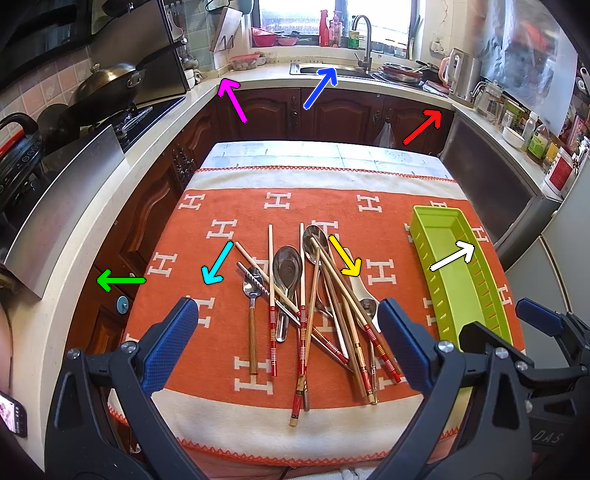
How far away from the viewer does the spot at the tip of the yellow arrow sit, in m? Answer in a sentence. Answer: I'd estimate 0.295 metres.
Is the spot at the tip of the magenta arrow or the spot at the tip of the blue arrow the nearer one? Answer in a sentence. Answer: The spot at the tip of the magenta arrow is closest.
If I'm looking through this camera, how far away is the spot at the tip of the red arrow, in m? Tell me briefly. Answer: Looks like 0.802 metres.
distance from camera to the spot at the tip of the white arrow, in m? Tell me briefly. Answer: Approximately 0.306 metres.
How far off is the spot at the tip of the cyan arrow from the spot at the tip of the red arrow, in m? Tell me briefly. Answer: 1.160 metres
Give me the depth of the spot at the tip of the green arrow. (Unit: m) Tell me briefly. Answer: Around 0.291 metres.
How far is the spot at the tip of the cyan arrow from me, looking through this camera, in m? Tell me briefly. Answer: Roughly 0.316 metres.
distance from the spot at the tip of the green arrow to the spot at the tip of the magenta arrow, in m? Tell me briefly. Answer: Approximately 0.893 metres.
